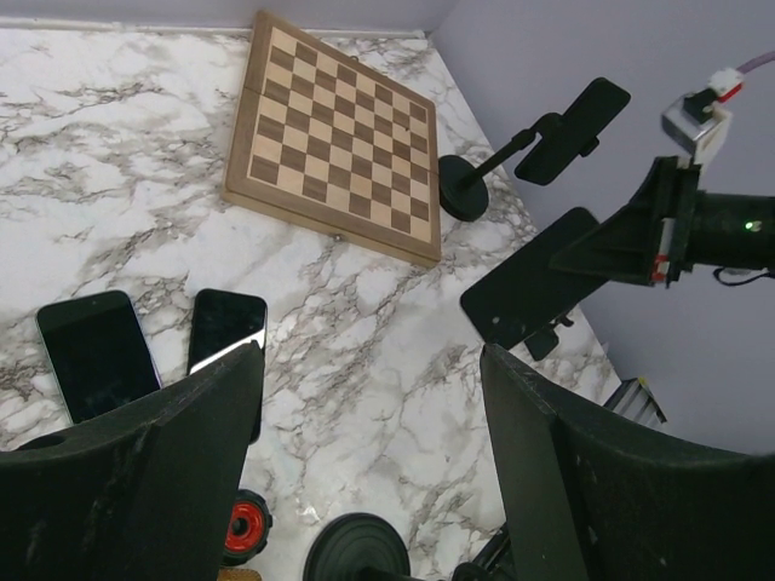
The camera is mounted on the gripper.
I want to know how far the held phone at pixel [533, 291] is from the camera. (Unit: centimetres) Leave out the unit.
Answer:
42.6
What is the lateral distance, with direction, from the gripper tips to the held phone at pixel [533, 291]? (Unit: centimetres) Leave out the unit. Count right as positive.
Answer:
+13.5
